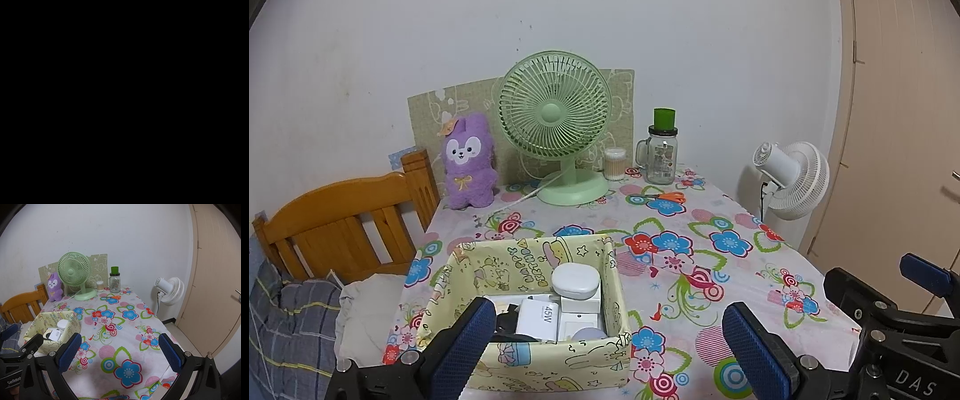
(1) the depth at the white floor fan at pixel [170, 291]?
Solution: 28.5 inches
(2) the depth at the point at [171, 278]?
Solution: 29.9 inches
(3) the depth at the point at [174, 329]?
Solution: 50.3 inches
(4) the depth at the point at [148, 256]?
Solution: 27.7 inches
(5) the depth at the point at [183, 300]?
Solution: 44.4 inches
